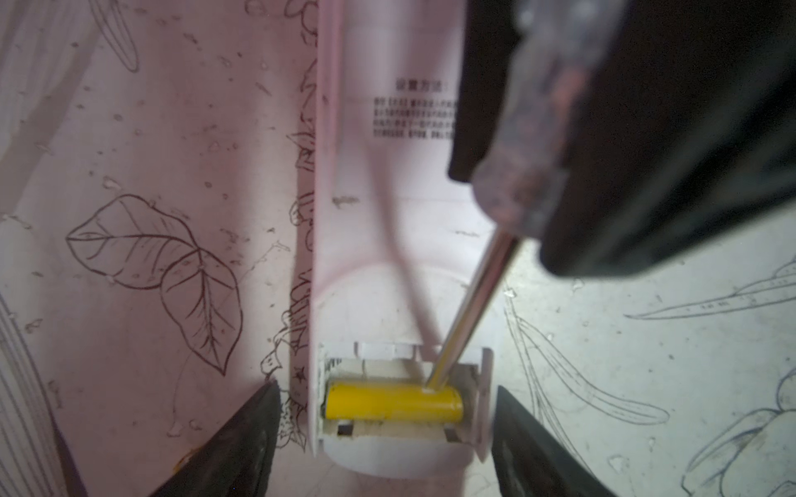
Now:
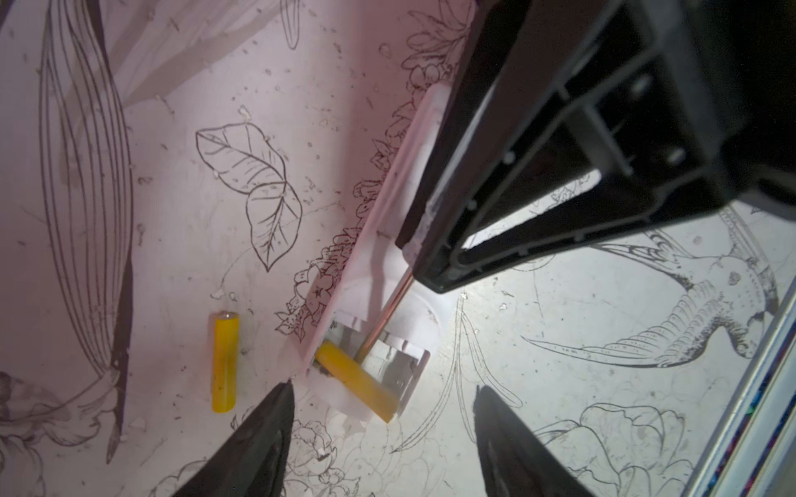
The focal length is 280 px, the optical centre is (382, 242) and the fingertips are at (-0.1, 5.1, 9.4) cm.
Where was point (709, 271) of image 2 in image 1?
out of view
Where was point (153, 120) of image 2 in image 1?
[13, 246]
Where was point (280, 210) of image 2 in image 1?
[207, 288]
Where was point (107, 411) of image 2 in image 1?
out of view
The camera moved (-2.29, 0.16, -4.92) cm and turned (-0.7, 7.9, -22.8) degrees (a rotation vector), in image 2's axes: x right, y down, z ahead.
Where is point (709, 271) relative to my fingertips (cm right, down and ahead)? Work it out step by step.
Same point in image 1: out of view, so can't triangulate
Depth by eye ≈ 16.9 cm
Right of the camera ≈ 19.8 cm
Down from the camera ≈ 1.6 cm
From the fingertips = (right, down, depth) - fingertips = (19.8, 1.6, 16.9) - (-0.1, 5.1, 9.4) = (19.9, -3.5, 7.5) cm
Would closing now pinch that exact spot? no
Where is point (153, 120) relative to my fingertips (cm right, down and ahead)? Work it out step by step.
Same point in image 1: (13, 246)
Lens distortion: small
With the camera's turn undone = (13, 246) rotated by (0.7, -7.9, 22.8) degrees = (-81, 58)
Shift in x = -81 - 153 = -234 px
Pixels from centre = -81 - 382 = -463 px
Depth = (focal length · move right - pixels from centre · move ahead) / shift = (280 · (-2.29) - (-463) · (-4.92)) / (-234) = (-641.2 - 2277.96) / (-234) = -2919.16 / (-234) = 12.5 cm
Right of the camera ≈ -10.2 cm
Down from the camera ≈ -5.1 cm
From the fingertips = (right, down, depth) - fingertips = (-10.2, -5.1, 12.5) - (-0.1, 5.1, 9.4) = (-10.1, -10.2, 3.1) cm
Would closing now pinch that exact spot? no
